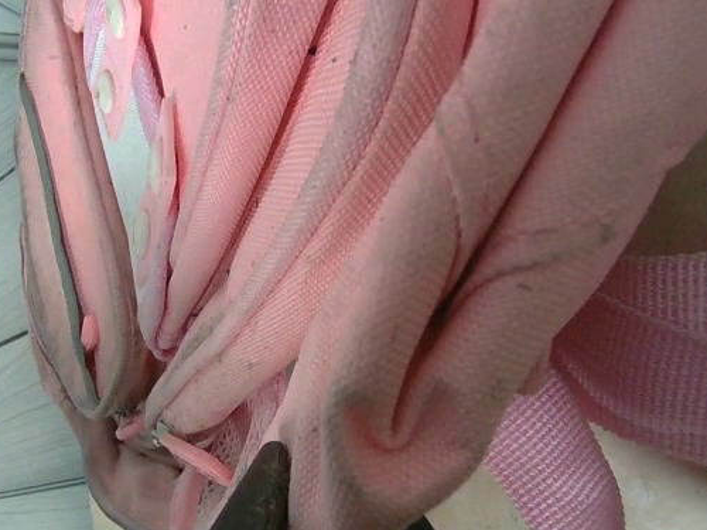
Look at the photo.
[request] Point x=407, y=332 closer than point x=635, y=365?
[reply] yes
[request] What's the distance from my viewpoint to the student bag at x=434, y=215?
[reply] approx. 7.7 cm
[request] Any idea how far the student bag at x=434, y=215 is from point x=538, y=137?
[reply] approx. 1.8 cm
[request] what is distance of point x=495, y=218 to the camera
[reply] approx. 8.0 cm
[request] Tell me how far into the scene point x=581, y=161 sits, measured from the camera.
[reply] approx. 7.7 cm
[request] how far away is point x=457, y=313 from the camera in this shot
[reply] approx. 8.0 cm
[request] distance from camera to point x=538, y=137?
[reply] approx. 7.7 cm
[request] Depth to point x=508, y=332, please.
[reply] approx. 7.7 cm
